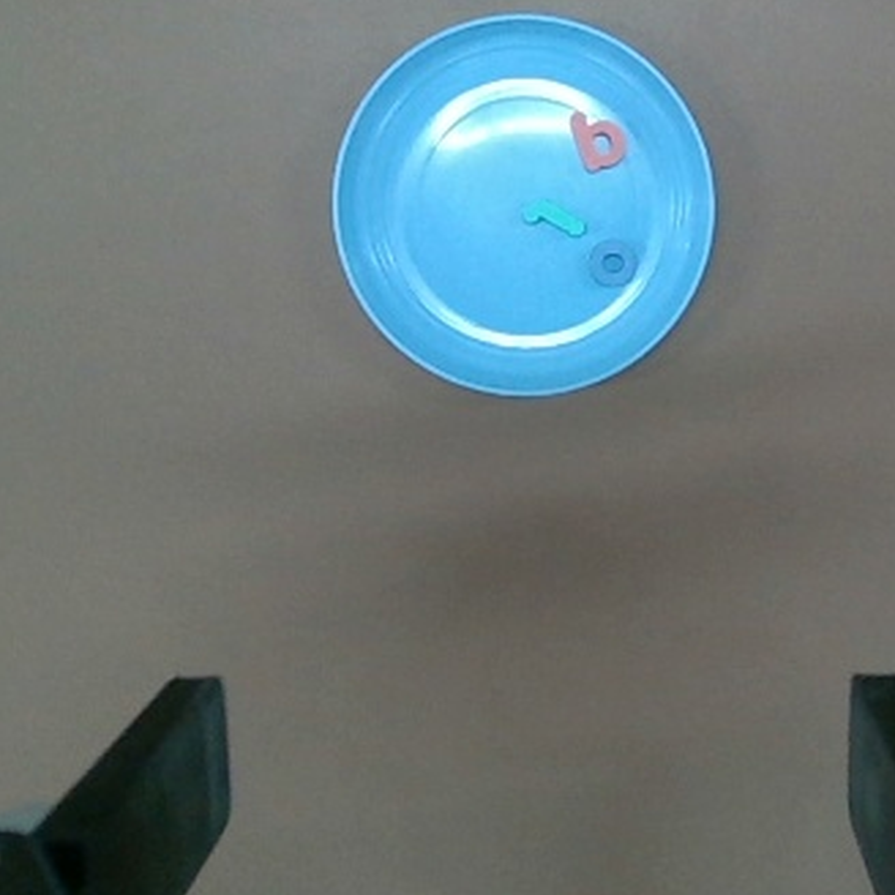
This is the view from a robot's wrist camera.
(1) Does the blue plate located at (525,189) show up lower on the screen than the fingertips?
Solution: No.
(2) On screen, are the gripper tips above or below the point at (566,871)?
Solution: In the picture, the gripper tips are above the point at (566,871).
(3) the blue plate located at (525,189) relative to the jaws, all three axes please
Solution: Relative to the jaws and in their own frame, the blue plate is 3.5 cm left, 8.5 cm up and 41.1 cm forward.
